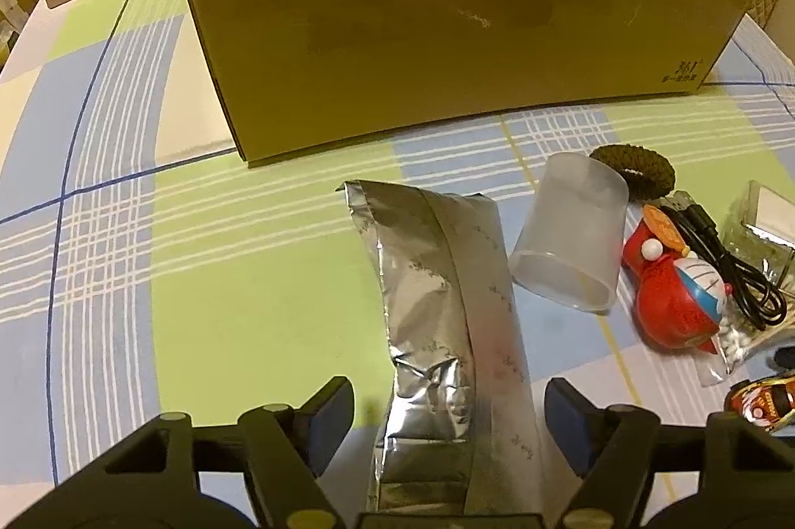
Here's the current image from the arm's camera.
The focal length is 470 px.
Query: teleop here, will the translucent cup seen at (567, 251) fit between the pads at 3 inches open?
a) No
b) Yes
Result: b
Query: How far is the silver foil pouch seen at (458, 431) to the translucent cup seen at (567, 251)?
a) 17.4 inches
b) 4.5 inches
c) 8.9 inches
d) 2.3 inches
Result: b
